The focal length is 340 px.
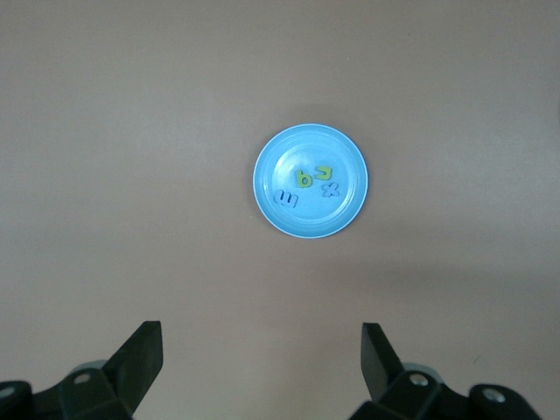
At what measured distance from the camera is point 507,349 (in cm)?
62.4

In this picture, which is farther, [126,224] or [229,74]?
[126,224]

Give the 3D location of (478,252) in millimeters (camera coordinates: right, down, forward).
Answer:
(353, 70, 609)

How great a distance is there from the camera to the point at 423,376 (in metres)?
0.105

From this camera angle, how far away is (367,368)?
136mm

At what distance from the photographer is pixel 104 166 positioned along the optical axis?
634mm

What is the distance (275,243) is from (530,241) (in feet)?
1.503

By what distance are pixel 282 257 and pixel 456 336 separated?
35.6 cm

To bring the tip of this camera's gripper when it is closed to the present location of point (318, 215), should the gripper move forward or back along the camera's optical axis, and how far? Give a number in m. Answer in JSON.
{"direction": "forward", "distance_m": 0.450}

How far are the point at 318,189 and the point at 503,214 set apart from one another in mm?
332

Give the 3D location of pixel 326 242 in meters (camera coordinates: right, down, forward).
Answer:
(0.081, 0.053, 0.624)

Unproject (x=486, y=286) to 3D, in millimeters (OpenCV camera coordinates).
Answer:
(373, 133, 614)

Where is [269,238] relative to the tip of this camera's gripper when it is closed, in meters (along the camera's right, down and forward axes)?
(-0.013, -0.017, 0.466)

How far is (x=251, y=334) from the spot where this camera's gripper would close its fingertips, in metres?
0.519

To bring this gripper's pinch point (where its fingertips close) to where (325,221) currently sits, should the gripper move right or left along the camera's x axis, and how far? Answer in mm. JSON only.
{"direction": "right", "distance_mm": 86}

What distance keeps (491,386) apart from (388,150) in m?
0.540

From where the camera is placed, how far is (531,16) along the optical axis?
56.2cm

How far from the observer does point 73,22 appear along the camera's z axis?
60.9 cm

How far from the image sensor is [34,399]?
0.102 m

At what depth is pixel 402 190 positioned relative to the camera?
60.6 cm

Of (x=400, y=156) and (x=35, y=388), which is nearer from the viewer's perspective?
(x=400, y=156)

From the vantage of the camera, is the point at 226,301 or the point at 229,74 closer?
the point at 229,74

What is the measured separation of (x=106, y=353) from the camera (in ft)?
2.218

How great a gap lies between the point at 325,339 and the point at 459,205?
35.0 centimetres

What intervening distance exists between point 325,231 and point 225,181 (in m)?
0.204
